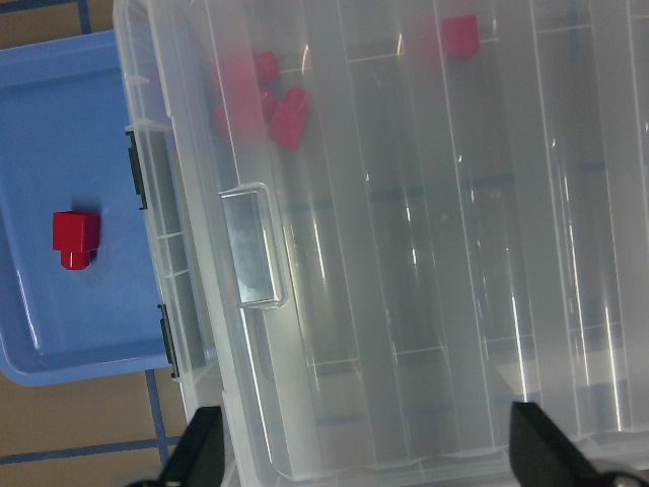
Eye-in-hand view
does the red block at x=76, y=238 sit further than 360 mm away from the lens yep
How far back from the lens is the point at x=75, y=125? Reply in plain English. Estimated at 473 mm.
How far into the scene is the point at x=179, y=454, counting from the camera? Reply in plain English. Close to 115 mm.
